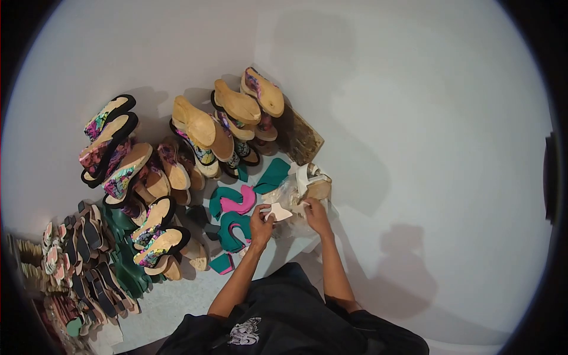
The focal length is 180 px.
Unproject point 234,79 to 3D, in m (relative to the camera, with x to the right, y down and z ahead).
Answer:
(-0.178, -0.394, 0.635)

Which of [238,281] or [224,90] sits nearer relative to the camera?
[238,281]

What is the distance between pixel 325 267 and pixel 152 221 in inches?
21.23

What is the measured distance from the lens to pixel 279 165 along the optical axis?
0.83 metres

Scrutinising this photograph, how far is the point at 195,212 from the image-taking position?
0.68 m

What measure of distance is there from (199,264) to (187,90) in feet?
2.30

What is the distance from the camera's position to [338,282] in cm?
42.6

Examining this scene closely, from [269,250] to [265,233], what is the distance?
240mm

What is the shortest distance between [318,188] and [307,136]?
207 mm

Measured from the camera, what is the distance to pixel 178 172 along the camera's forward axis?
535 mm

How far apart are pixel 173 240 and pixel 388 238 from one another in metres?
0.71

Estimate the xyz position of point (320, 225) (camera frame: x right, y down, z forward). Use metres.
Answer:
(0.122, 0.140, 0.517)

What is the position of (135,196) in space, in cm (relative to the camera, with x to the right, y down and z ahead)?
(-53.1, 6.6, 52.1)

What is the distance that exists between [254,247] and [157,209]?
323 mm

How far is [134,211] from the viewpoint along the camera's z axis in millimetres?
505

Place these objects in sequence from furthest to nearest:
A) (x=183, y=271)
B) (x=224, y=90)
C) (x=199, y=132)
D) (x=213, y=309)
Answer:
(x=183, y=271), (x=224, y=90), (x=199, y=132), (x=213, y=309)

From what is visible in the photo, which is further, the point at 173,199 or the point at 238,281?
the point at 173,199

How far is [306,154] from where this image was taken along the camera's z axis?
734mm

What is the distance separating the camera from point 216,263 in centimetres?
62.3

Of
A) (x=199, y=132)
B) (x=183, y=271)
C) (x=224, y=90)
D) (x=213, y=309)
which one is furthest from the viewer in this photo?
(x=183, y=271)

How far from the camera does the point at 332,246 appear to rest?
19.26 inches

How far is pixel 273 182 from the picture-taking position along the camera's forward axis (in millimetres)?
768
